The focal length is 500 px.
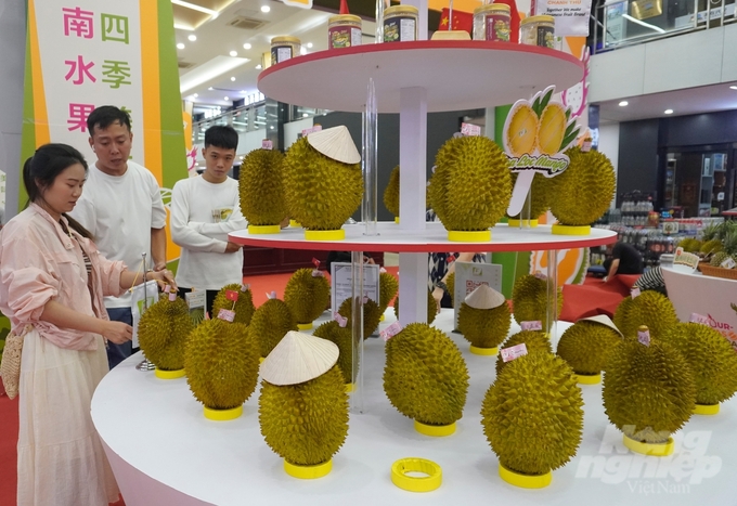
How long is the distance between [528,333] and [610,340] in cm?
27

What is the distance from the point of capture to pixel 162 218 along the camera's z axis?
2789mm

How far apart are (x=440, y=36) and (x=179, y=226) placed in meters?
1.95

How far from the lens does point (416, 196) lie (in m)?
1.45

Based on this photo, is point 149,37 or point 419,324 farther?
point 149,37

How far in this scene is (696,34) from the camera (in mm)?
6984

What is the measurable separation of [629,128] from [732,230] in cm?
797

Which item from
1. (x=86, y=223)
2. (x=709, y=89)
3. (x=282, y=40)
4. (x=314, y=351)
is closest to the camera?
(x=314, y=351)

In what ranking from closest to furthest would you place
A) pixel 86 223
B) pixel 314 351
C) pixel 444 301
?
pixel 314 351, pixel 86 223, pixel 444 301

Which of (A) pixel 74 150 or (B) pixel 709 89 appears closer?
(A) pixel 74 150

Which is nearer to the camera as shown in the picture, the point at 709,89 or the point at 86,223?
the point at 86,223

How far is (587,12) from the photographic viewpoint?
1.79 meters

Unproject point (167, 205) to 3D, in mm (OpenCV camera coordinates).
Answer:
(-1371, -325, 3434)

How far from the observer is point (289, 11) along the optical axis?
7.80 meters

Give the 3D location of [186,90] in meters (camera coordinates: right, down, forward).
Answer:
(-5.01, -4.48, 13.89)

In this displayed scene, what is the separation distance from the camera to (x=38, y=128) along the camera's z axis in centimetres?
306

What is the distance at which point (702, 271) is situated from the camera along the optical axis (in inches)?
109

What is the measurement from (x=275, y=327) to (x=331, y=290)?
13.7 inches

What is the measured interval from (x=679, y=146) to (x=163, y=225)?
390 inches

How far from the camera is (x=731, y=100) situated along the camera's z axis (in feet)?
26.4

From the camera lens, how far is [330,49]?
119 cm

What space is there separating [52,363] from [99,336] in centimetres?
19

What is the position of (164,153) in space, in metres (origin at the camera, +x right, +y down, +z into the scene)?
(-1.40, -0.68, 3.45)
